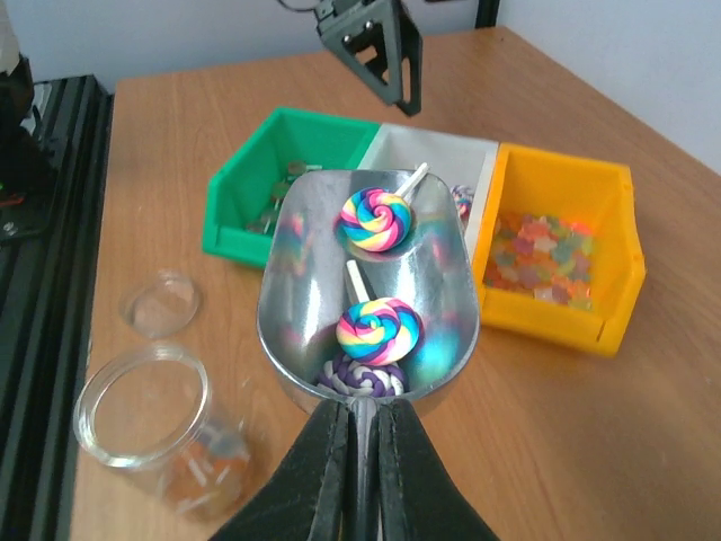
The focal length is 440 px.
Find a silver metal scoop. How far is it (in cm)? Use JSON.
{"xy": [424, 271], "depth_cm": 14.6}
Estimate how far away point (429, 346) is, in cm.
12.8
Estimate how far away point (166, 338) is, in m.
0.381
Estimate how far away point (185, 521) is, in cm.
28.8
